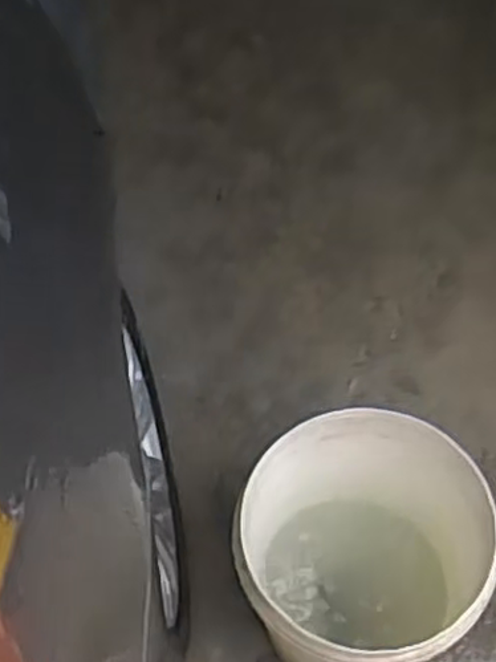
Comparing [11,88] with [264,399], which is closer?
[11,88]

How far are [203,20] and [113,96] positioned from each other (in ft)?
0.98

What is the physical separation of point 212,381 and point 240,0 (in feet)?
3.02

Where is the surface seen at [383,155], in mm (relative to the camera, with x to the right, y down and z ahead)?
(266, -335, 1768)

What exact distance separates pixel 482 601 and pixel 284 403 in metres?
0.63

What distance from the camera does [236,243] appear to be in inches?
64.02

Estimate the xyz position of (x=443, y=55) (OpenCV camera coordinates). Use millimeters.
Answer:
(404, -559, 1898)

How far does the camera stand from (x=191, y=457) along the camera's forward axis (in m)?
1.47

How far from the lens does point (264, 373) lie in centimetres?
154.6

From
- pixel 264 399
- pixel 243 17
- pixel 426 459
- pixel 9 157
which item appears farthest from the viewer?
pixel 243 17

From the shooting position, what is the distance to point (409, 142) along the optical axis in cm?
176.2

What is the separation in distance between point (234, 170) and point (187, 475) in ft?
2.11

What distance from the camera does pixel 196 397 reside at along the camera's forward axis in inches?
59.55

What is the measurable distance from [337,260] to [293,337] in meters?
0.21

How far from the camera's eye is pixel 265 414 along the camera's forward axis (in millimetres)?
1514

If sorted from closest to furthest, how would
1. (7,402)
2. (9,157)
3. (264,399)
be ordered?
(7,402), (9,157), (264,399)

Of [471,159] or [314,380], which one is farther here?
[471,159]

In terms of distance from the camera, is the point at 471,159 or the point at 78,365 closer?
the point at 78,365

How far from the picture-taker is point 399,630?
119.9 cm

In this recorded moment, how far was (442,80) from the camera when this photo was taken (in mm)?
1883

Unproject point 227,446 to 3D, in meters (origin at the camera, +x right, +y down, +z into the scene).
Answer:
(-0.036, 0.200, 1.486)

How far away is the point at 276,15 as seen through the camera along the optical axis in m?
1.99

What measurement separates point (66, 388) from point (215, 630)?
32.11 inches
